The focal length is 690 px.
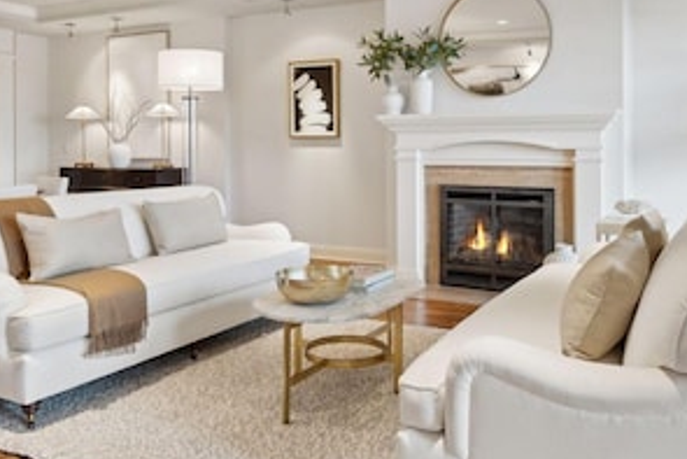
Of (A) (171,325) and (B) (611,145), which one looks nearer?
(A) (171,325)

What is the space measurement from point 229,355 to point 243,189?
353 cm

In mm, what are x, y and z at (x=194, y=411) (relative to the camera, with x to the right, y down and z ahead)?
(-617, 743, 2986)

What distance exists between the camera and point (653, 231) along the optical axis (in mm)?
2390

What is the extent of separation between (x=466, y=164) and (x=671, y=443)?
12.0 feet

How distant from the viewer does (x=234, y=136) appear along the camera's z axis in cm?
702

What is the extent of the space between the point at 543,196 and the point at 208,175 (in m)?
3.57

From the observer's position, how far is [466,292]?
5.19 metres

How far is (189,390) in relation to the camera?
10.6 feet

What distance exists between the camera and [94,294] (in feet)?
10.2

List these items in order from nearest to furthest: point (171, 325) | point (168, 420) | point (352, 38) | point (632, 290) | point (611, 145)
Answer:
1. point (632, 290)
2. point (168, 420)
3. point (171, 325)
4. point (611, 145)
5. point (352, 38)

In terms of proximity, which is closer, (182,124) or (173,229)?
(173,229)

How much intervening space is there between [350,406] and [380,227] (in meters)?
3.39

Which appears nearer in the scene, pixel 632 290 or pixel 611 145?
pixel 632 290

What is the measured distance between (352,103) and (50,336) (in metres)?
4.00

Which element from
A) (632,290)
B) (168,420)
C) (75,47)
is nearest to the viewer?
(632,290)

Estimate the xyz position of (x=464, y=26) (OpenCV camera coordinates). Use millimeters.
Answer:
(923, -1549, 5103)

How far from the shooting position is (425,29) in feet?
17.2

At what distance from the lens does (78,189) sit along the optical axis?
728 centimetres

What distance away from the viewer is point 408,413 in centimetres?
201

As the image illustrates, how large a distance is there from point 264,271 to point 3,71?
17.0 ft

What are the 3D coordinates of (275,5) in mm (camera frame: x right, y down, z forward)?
(-625, -2089, 6269)

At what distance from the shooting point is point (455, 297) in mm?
5095
